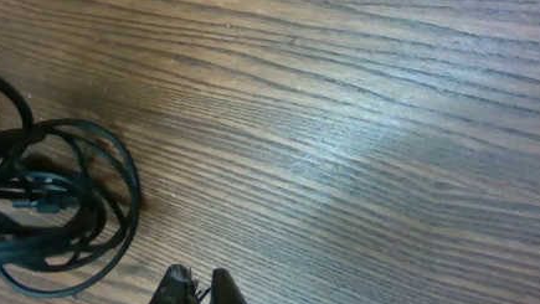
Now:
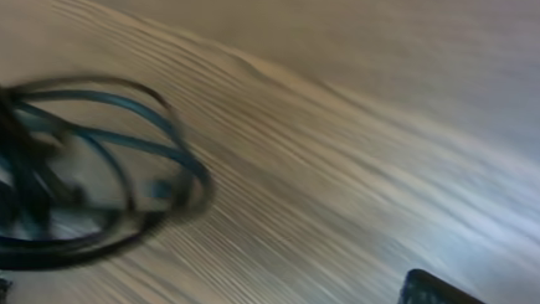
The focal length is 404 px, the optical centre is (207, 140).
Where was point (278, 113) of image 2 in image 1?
[85, 29]
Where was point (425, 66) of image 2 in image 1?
out of view
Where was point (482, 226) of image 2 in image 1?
[287, 83]
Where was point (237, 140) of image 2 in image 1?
[52, 71]
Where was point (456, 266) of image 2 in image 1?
[273, 128]
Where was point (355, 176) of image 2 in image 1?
[170, 71]
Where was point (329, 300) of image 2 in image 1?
[175, 202]
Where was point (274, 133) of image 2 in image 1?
[86, 51]
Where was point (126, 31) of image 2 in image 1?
out of view
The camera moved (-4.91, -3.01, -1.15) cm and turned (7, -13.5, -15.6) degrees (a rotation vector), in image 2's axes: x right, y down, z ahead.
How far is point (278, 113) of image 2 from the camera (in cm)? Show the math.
Same point in image 1: (85, 29)
Lens distortion: small
With the camera's turn undone = (85, 29) rotated by (-7, 13.5, 15.6) degrees = (210, 69)
Shift in x = 210 − 278 = -68 px
Pixels from centre = 210 − 207 = 3 px
Depth = (focal length × move right − pixels from centre × move ahead) ÷ shift = (404 × (-4.91) − 3 × (-1.15)) ÷ (-68) = (-1983.64 − (-3.45)) ÷ (-68) = -1980.19 ÷ (-68) = 29.1 cm
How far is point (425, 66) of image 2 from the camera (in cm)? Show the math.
Same point in image 1: out of view, so can't triangulate
Depth by eye ≈ 23.9 cm
